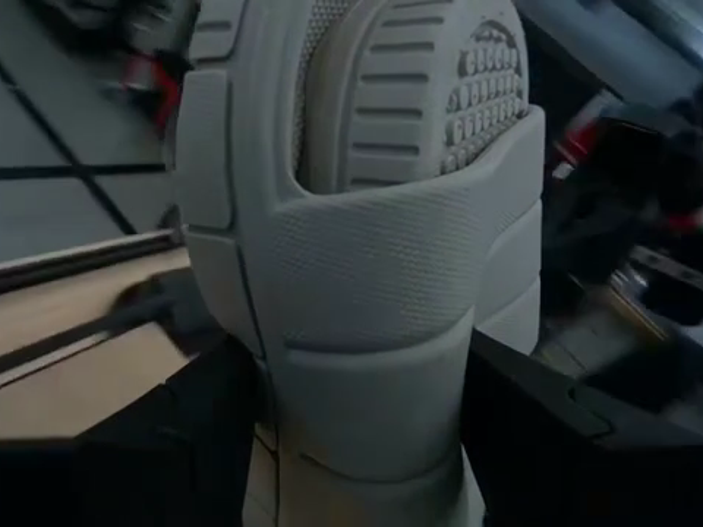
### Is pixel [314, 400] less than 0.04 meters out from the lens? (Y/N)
N

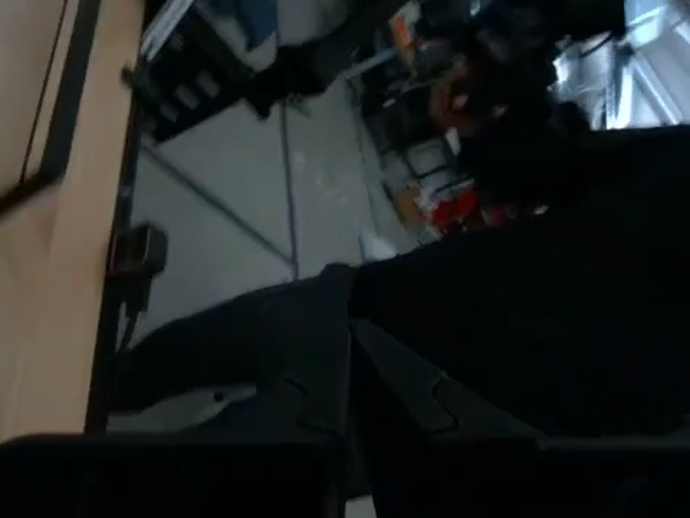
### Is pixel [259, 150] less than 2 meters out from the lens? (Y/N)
N

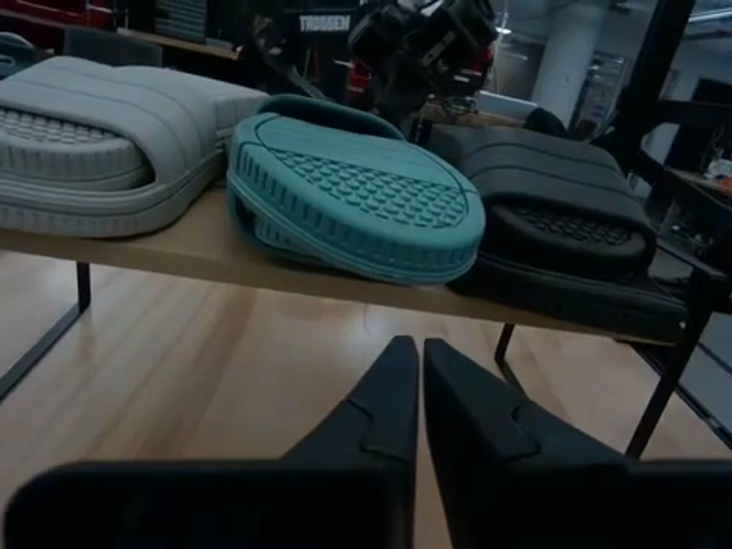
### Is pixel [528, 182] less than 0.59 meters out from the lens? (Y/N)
Y

